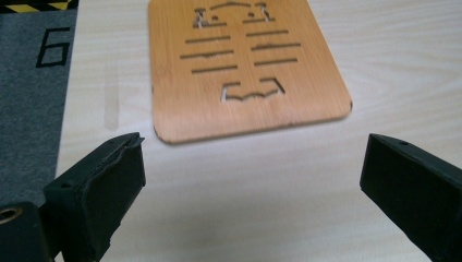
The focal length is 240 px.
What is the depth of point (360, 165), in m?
0.15
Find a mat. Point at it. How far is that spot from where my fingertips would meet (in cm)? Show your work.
Where the fingertips would meet: pixel (252, 144), depth ≈ 11.2 cm
Mat: pixel (245, 66), depth ≈ 18.3 cm
Ahead = object depth - fingertip depth = 18.3 - 11.2 = 7.1 cm
Right of the fingertips ≈ 0.2 cm
Down from the fingertips ≈ -5.7 cm
Total distance = sqrt(ahead^2 + right^2 + down^2) = sqrt(7.1^2 + 0.2^2 + (-5.7)^2) = 9.1 cm
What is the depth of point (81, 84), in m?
0.17
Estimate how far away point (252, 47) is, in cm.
19.1
